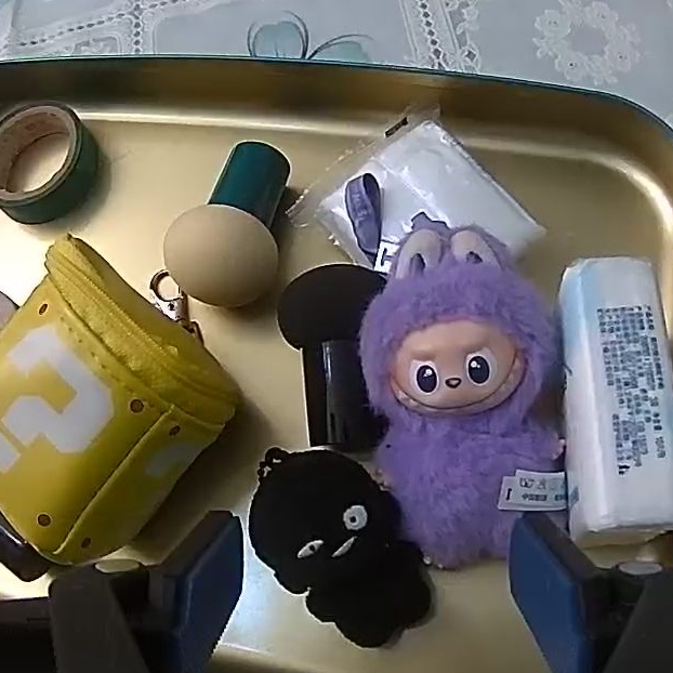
How wide must the gripper open to fit around the black plush toy seen at (322, 523)?
3.9 cm.
Need to know how long the black plush toy seen at (322, 523) is before moving on.
6.5 cm.
need width of the fuzzy purple doll
4.9 cm.
Which would the camera see as farther away: the fuzzy purple doll or the gold metal tray?
The gold metal tray.
Figure out the length of the fuzzy purple doll.
9.5 cm.
